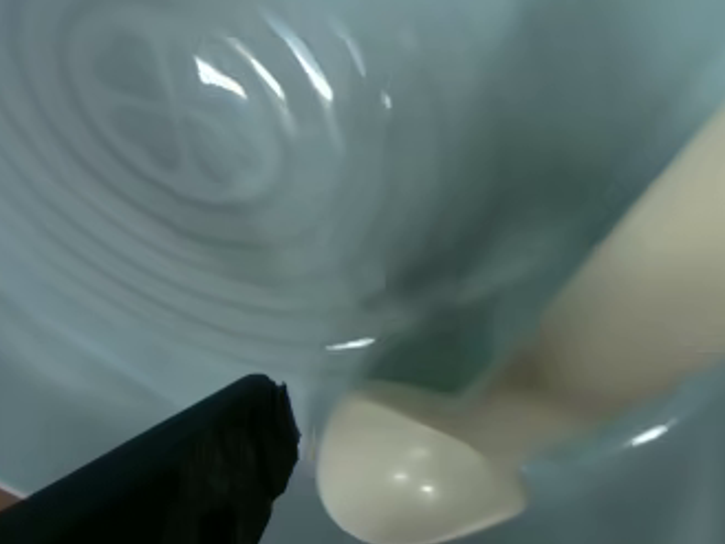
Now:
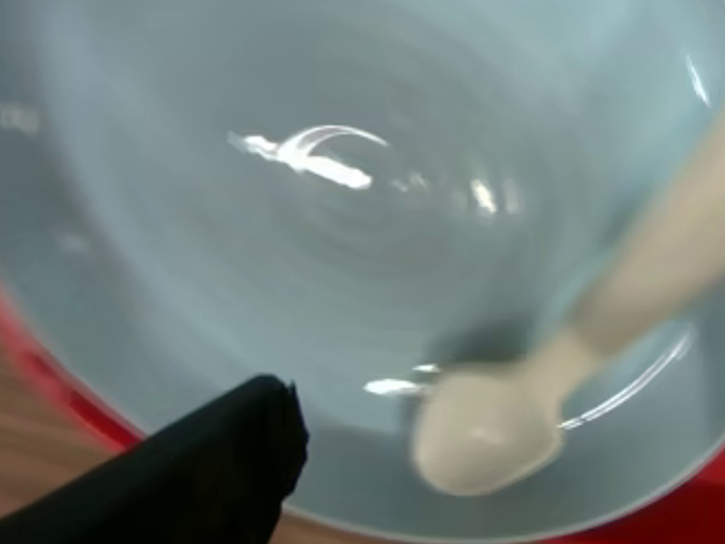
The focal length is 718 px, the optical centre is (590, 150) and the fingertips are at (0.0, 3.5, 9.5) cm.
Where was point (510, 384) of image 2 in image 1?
[443, 427]
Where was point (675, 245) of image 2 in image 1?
out of view
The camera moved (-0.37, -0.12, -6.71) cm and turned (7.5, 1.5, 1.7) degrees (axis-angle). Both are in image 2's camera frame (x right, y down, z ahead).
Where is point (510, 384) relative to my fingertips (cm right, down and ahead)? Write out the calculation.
Match in image 1: (443, 427)
Lens distortion: small
Corrected for the turn = (443, 427) rotated by (-7.5, -1.5, -1.7) degrees = (424, 548)
Shift in y = 548 - 384 = 164 px
Pixels from centre = 548 - 150 = 398 px
Depth = (focal length × move down - pixels from centre × move ahead) / shift = (718 × (-0.12) - 398 × (-6.71)) / 164 = (-86.16 - (-2670.58)) / 164 = 2584.42 / 164 = 15.8 cm
Right of the camera = (x - centre x) × depth / focal length = (510 - 590) × 15.8 / 718 = -1.8 cm
Down from the camera = (y - centre y) × depth / focal length = (384 - 150) × 15.8 / 718 = 5.1 cm
Offset = (right, down, depth) - fingertips = (-1.8, 5.1, 15.8) - (0.0, 3.5, 9.5) = (-1.8, 1.6, 6.3) cm
Between the fingers? no
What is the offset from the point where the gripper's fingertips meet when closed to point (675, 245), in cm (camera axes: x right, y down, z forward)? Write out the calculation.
Match in image 1: out of view, so can't triangulate
Depth ≈ 12.8 cm
Right of the camera = (x - centre x) × depth / focal length = (675 - 590) × 12.8 / 718 = 1.5 cm
Down from the camera = (y - centre y) × depth / focal length = (245 - 150) × 12.8 / 718 = 1.7 cm
Offset = (right, down, depth) - fingertips = (1.5, 1.7, 12.8) - (0.0, 3.5, 9.5) = (1.5, -1.8, 3.3) cm
Between the fingers? no
